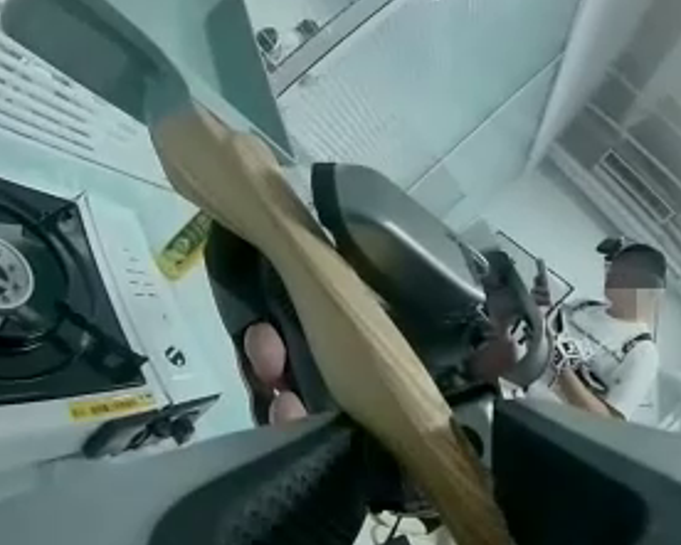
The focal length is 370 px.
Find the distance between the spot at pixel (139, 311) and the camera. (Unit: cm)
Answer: Around 36.2 cm
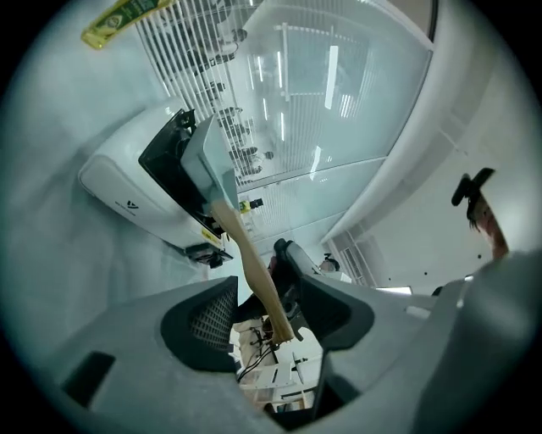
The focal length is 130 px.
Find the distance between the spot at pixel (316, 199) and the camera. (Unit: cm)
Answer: Around 129.7 cm
